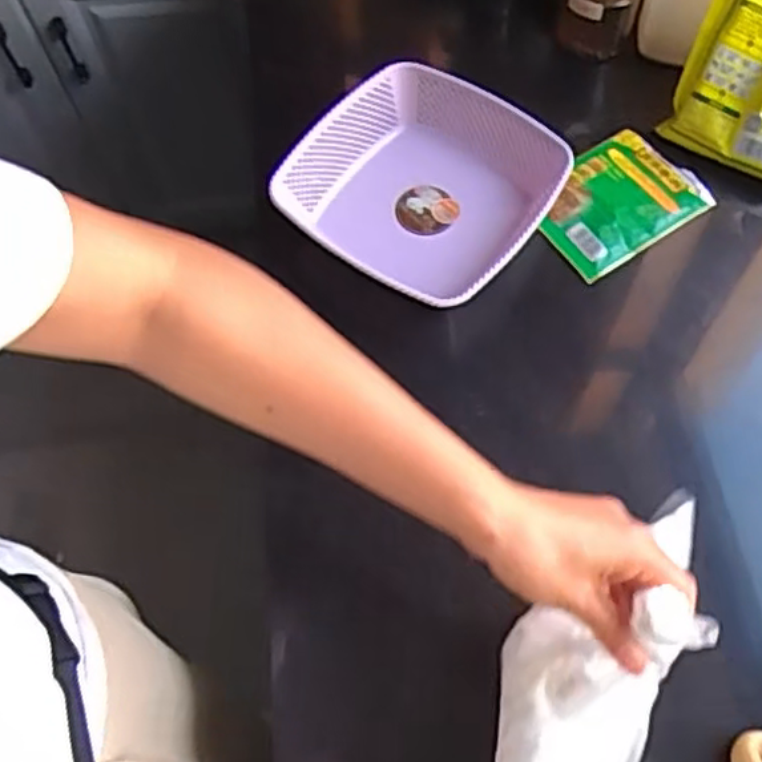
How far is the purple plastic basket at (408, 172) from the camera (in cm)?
81.3
